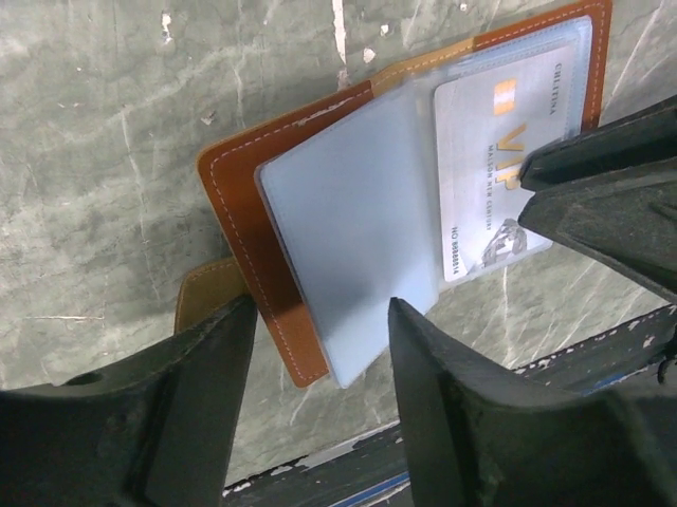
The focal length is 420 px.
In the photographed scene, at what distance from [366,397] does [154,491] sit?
0.159 meters

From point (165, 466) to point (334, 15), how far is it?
12.2cm

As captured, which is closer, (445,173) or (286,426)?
(445,173)

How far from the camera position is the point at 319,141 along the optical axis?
113mm

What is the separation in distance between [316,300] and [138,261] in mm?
60

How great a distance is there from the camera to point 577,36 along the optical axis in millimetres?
141

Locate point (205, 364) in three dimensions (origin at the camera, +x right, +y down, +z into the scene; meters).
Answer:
(-0.031, 0.026, 0.098)

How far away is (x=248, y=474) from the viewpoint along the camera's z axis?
0.216m

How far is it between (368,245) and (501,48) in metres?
0.079

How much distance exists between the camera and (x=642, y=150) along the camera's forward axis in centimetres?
14.1

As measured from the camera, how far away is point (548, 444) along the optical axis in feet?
0.139

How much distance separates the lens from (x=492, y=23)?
0.140 meters

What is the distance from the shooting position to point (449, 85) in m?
0.134

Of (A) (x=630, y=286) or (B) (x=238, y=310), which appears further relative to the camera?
(A) (x=630, y=286)

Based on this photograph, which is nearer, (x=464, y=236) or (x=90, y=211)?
(x=90, y=211)

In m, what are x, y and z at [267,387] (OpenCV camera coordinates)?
(-0.032, 0.060, 0.188)

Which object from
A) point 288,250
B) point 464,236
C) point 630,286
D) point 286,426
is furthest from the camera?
point 630,286

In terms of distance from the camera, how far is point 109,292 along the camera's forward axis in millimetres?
137

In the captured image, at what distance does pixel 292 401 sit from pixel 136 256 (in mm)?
106

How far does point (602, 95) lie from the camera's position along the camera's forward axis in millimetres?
175

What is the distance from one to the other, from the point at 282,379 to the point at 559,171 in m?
0.144

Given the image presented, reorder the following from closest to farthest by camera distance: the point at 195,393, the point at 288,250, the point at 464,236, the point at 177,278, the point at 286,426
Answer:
the point at 195,393, the point at 288,250, the point at 177,278, the point at 464,236, the point at 286,426

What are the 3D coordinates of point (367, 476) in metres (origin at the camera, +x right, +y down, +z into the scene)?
(0.019, 0.140, 0.261)
